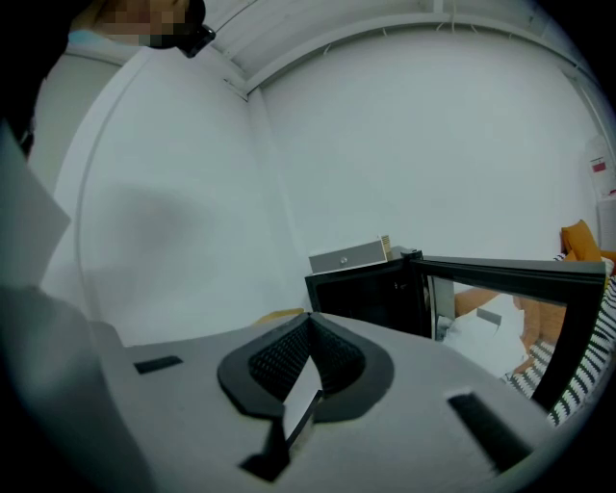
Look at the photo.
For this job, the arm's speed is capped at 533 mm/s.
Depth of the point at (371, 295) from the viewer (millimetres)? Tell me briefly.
That's 489 millimeters.
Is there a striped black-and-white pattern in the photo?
Yes, there is a black-and-white striped fabric.
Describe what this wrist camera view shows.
A gripper with dark, textured pads fills the lower part of the view, in a room with plain white walls. Beyond it is a black box-shaped appliance with its door swung out and a grey box on top. Brown and white items, a black-and-white striped fabric and something orange are on the right.
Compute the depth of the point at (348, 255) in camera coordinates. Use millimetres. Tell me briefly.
About 439 millimeters.
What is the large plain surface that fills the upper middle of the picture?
A white wall
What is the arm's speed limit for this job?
533 mm/s
